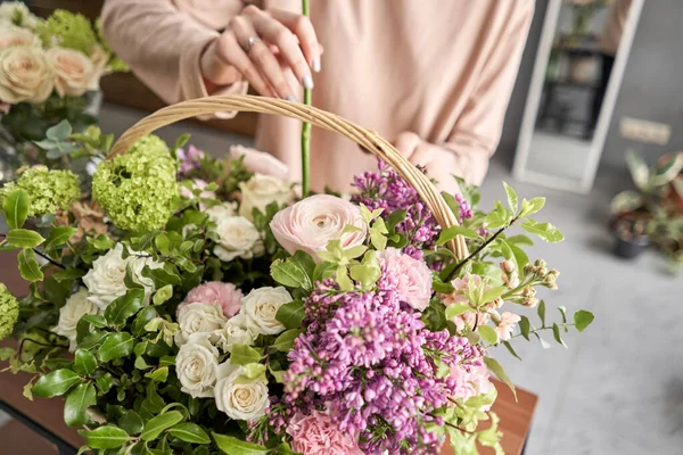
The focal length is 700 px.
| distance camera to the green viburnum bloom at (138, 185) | 0.607 metres |
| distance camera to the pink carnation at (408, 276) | 0.529 metres |
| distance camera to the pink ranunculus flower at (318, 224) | 0.567 metres |
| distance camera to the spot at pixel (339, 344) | 0.480 metres |
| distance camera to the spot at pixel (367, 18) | 0.821 metres |
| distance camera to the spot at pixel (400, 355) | 0.504 metres |
